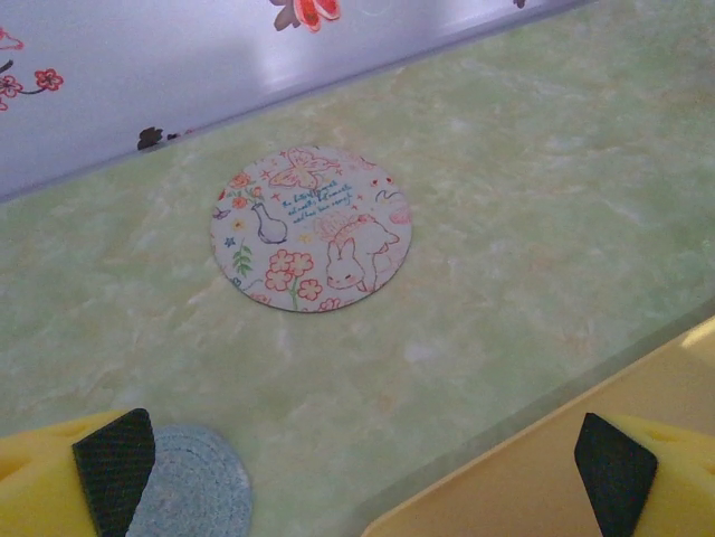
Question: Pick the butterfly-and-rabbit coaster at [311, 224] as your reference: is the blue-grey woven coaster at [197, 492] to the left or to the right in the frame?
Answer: left

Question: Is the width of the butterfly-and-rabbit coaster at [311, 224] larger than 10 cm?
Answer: yes

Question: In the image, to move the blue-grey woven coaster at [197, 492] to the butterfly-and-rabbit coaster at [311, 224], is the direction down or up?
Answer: up

